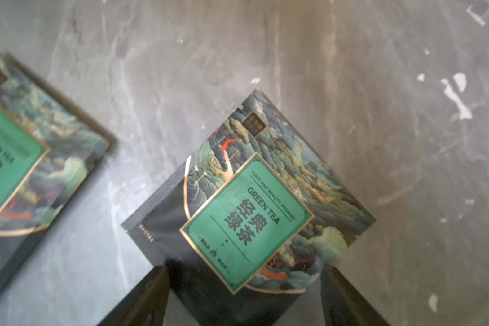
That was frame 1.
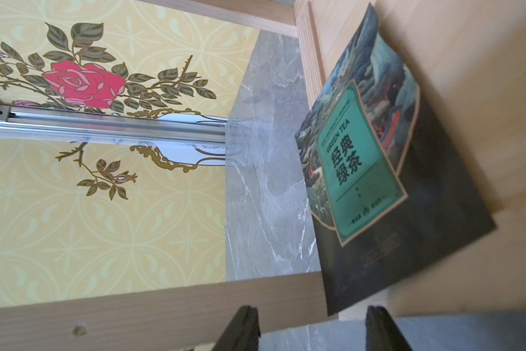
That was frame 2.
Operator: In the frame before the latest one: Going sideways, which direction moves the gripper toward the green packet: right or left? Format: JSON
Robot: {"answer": "left"}
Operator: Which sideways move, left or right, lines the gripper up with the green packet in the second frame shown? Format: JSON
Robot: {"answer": "right"}
